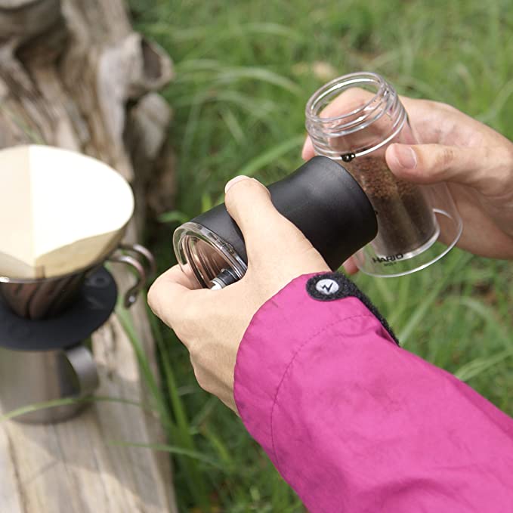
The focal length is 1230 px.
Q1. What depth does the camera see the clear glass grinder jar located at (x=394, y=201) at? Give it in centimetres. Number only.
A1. 64.6

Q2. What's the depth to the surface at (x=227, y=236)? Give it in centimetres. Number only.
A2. 56.9

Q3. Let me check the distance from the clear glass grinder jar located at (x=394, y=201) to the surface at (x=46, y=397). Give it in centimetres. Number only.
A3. 24.7

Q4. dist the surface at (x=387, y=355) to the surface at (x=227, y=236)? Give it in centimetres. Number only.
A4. 9.8

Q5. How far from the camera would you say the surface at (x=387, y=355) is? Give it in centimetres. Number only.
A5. 52.2

